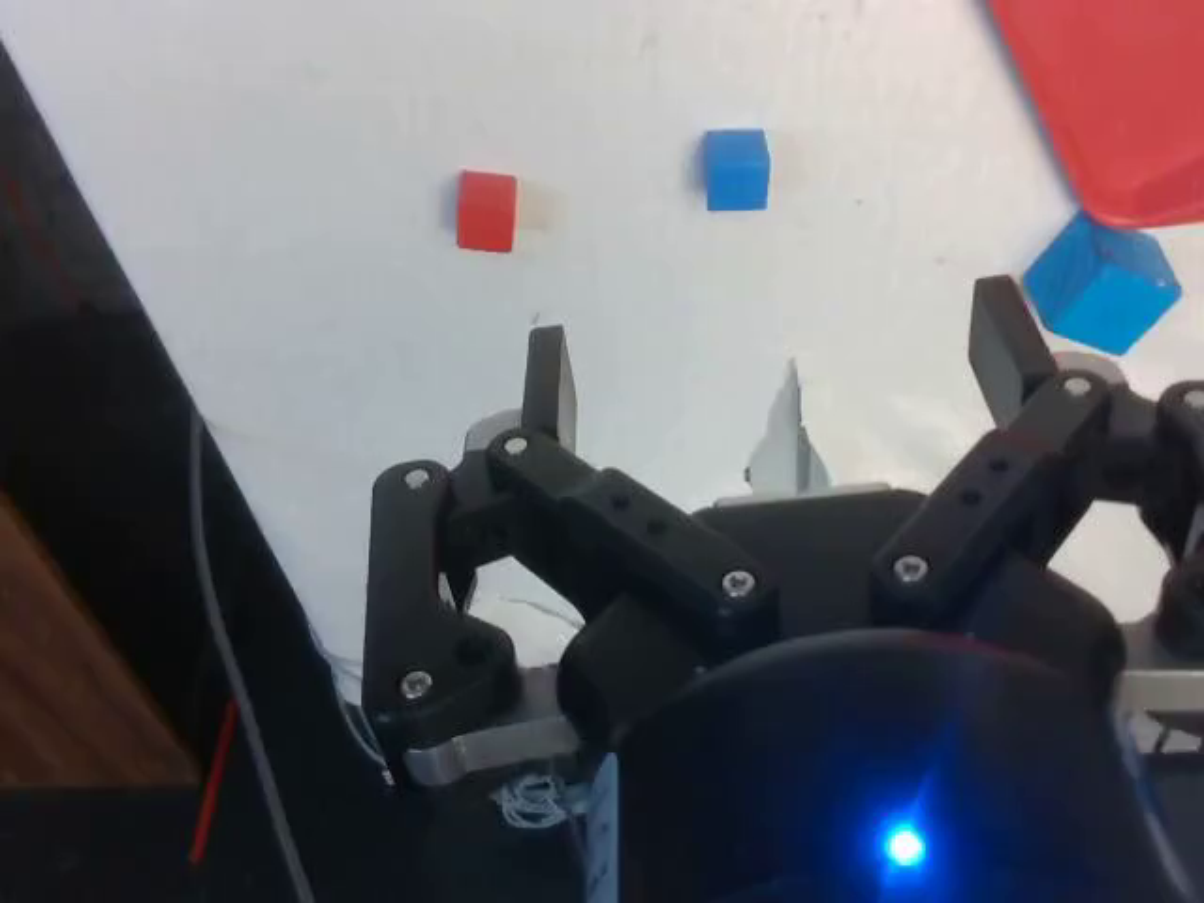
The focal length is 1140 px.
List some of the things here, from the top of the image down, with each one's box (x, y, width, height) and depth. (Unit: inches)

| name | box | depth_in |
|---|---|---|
| red plastic tray | [991, 0, 213, 228] | 21.8 |
| small blue cube | [702, 130, 69, 81] | 21.9 |
| small red cube | [457, 171, 60, 81] | 22.8 |
| small blue cube | [1023, 213, 158, 143] | 23.0 |

